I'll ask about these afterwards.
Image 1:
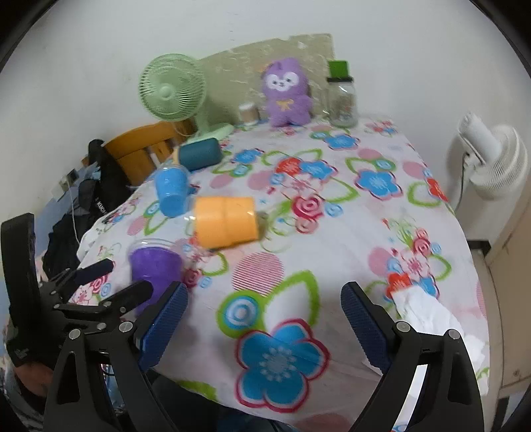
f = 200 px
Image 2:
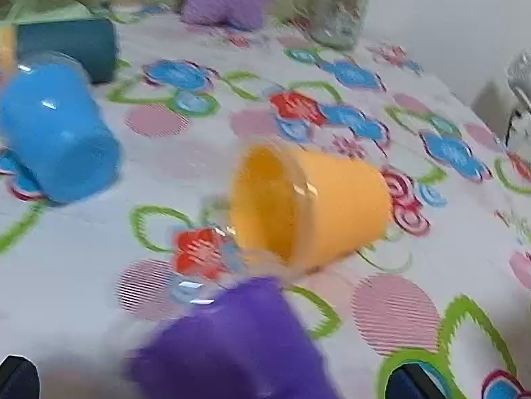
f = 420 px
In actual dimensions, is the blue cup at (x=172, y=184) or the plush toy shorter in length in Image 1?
The blue cup
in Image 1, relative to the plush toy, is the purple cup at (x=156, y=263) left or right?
Left
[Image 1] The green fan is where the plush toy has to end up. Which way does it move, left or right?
Left
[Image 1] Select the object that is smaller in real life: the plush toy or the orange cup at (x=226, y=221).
The orange cup
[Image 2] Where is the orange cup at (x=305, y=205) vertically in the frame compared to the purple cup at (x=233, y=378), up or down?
Up
